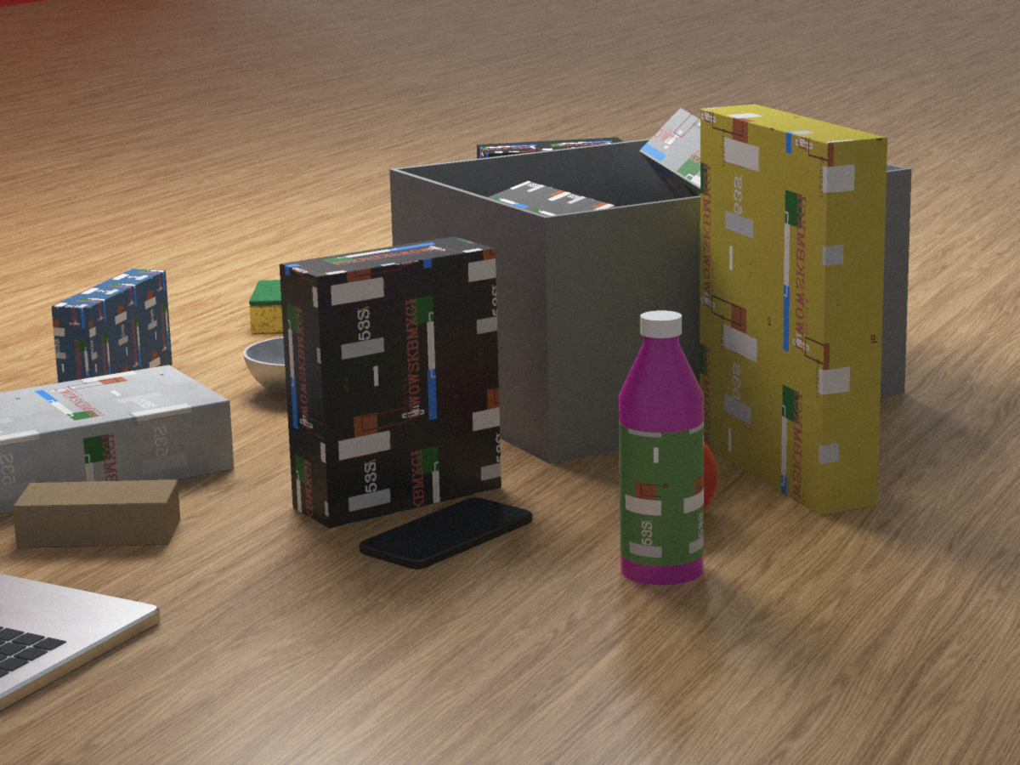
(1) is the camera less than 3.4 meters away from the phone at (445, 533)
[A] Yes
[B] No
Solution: A
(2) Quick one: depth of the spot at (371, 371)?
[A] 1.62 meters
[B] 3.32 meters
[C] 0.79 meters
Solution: A
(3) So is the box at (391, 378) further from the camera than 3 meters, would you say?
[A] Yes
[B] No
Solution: B
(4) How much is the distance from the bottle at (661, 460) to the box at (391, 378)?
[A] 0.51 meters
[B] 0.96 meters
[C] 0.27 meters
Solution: C
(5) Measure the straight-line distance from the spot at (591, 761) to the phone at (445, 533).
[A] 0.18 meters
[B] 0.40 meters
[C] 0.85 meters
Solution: B
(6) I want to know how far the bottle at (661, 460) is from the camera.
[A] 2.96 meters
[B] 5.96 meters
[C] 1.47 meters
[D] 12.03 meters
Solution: C
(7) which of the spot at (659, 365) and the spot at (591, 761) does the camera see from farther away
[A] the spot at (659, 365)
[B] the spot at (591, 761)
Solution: A
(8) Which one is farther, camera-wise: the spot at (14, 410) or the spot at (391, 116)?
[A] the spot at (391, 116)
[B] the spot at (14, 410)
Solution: A
